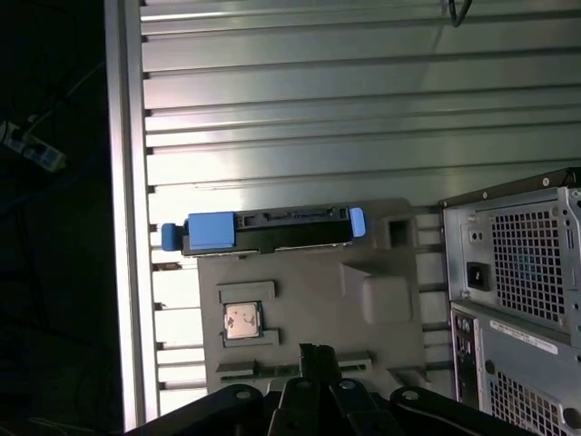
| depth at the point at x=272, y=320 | 14.0 in |
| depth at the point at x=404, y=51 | 14.8 in |
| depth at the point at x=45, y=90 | 46.3 in |
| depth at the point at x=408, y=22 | 14.9 in |
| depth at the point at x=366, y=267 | 14.2 in |
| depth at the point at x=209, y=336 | 13.9 in |
